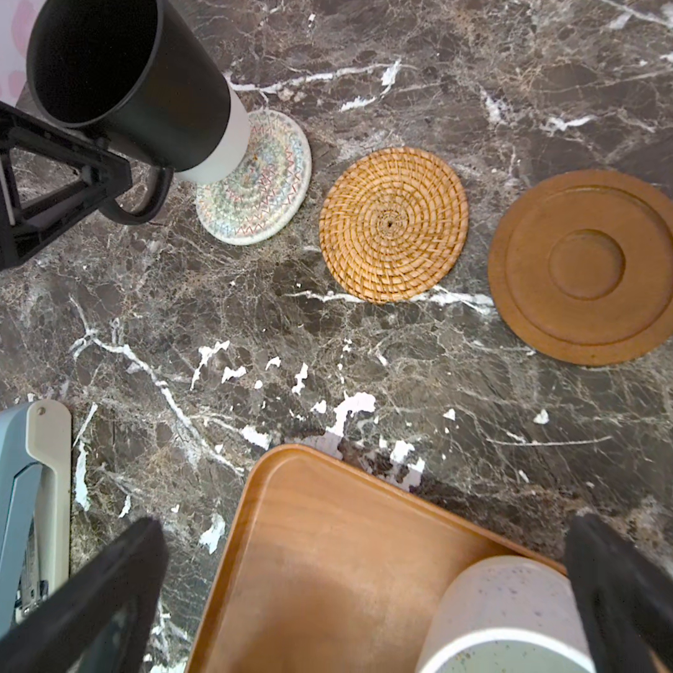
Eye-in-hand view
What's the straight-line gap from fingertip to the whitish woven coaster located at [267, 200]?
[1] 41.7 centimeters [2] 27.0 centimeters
[2]
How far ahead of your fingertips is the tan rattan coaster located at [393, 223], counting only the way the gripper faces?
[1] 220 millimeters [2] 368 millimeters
[1]
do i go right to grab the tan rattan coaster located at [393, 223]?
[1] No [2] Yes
[2]
